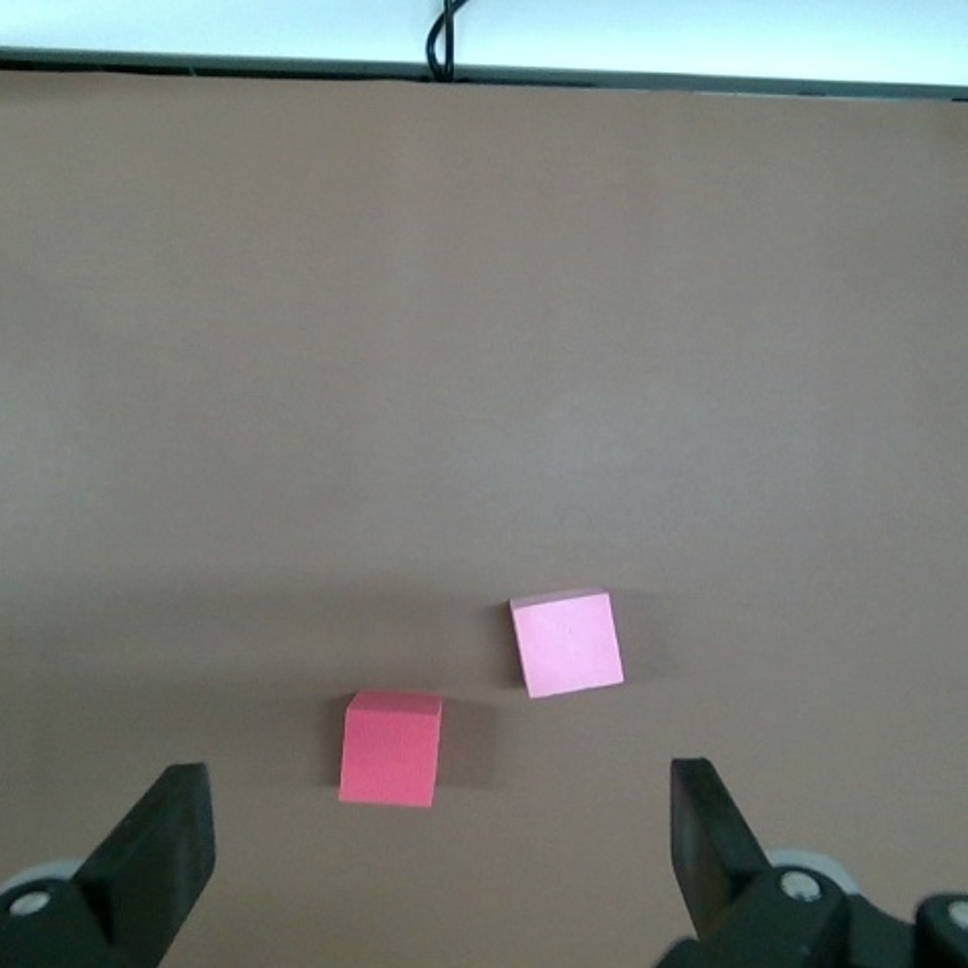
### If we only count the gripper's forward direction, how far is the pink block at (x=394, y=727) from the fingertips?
roughly 12.8 in

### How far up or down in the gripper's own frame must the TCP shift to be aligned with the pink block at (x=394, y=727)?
5.2 in down

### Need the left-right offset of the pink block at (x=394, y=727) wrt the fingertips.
2.0 in to the left

